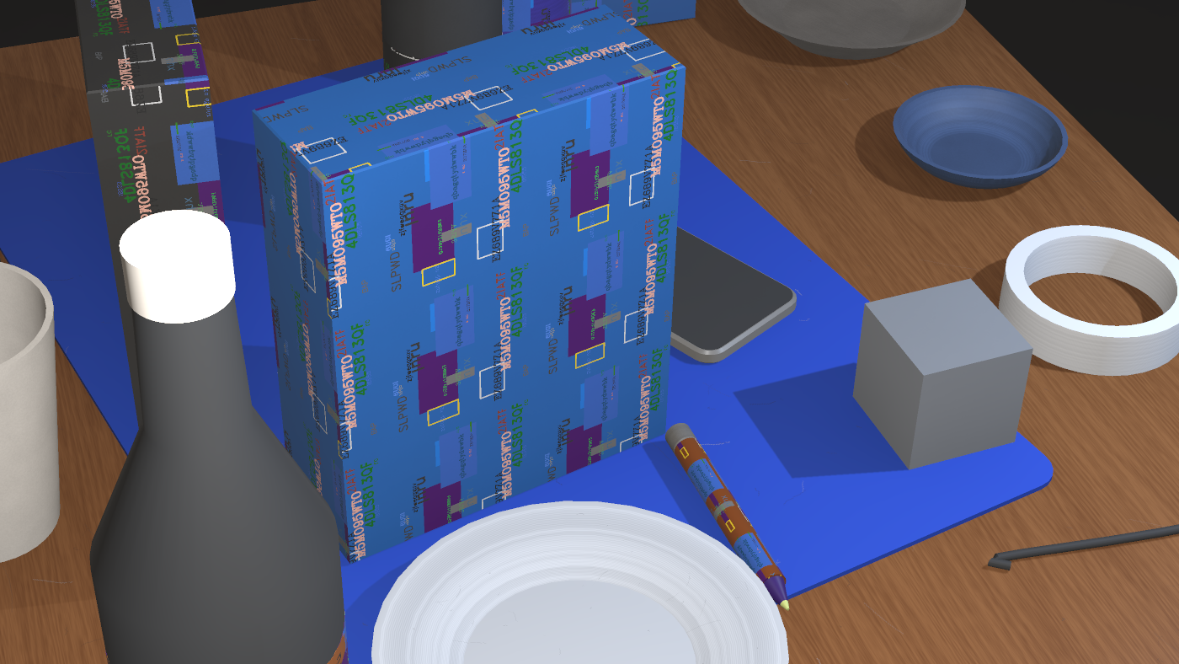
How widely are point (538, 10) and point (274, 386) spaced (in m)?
0.28

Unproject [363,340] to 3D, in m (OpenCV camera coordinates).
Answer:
(-0.090, 0.004, 0.812)

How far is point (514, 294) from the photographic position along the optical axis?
2.772 ft

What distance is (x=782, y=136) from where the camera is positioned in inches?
45.71

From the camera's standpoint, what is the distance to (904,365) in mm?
917

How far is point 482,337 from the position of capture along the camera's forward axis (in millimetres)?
849

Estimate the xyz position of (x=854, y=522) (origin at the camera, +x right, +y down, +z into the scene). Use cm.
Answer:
(11.8, 8.5, 90.7)

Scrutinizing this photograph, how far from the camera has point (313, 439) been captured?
0.87m

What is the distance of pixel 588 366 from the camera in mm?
895

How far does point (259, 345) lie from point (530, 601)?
22.3 centimetres

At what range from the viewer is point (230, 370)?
575 mm

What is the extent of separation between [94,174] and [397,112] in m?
0.37

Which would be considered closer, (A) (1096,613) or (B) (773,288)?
(A) (1096,613)

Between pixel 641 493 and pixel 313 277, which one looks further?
pixel 641 493

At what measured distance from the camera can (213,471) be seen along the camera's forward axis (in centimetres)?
58.6

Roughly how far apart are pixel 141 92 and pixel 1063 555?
44.3 cm

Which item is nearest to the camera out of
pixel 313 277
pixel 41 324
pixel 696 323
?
pixel 313 277
